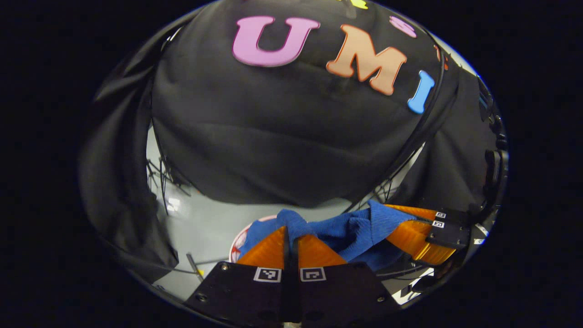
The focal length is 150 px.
| camera range to the grey floor located at [205, 223] | 25.0 inches |
| depth to pixel [304, 73] | 15.6 inches |
| pixel [307, 63] camera range | 14.5 inches |
| depth reading for pixel [172, 174] | 24.7 inches |
| depth at pixel [330, 178] | 29.3 inches |
| pixel [187, 110] camera distance | 17.4 inches |
| pixel [311, 196] depth value | 32.9 inches |
| pixel [294, 171] camera distance | 26.4 inches |
